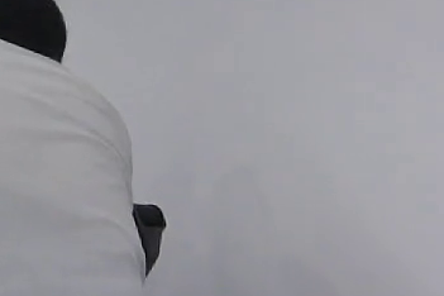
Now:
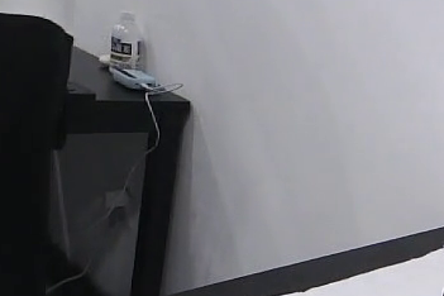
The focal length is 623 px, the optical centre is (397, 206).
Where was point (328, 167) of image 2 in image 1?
out of view
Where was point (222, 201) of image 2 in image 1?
out of view
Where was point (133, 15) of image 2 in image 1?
out of view
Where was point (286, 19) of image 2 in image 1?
out of view
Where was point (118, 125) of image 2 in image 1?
out of view
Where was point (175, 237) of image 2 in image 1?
out of view
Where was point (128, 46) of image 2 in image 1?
out of view
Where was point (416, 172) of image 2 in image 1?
out of view
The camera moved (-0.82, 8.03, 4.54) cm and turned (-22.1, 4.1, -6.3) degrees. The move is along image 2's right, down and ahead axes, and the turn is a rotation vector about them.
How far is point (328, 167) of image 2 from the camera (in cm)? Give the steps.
In image 1: out of view, so can't triangulate
Depth by eye ~ 115.9 cm
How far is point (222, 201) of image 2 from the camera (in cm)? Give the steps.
In image 1: out of view, so can't triangulate
Depth by eye ~ 140.2 cm
